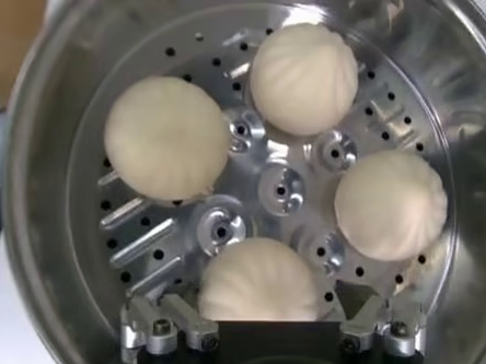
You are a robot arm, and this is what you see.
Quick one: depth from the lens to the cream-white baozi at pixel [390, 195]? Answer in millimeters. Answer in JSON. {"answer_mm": 219}
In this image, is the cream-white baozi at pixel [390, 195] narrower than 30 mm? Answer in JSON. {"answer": false}
